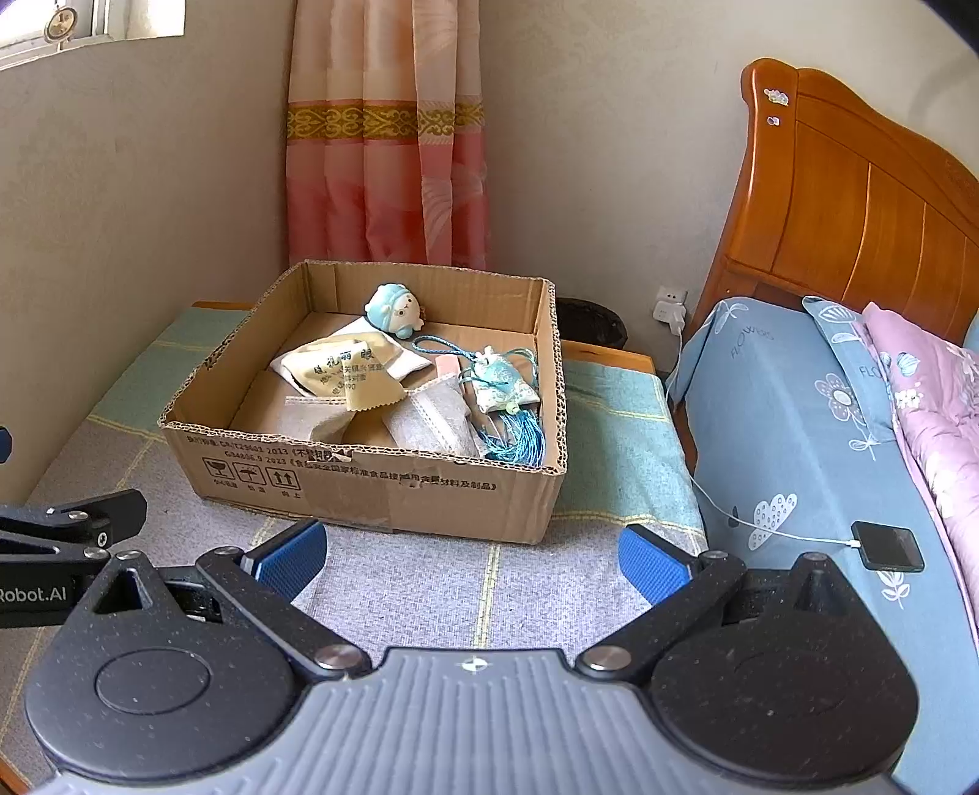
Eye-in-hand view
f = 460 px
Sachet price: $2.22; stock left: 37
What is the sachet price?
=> The sachet price is $2.22.
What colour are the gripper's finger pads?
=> The finger pads are blue.
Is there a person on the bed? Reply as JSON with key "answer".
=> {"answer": "no"}
Is the tassel near (521, 438) or the open cardboard box near (380, 490) the nearer one?
=> The open cardboard box
Please check if the small blue plush toy near (393, 310)'s width goes beyond 1 inch. (Y/N)
=> Y
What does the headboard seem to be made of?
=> The headboard seems to be made of wood.
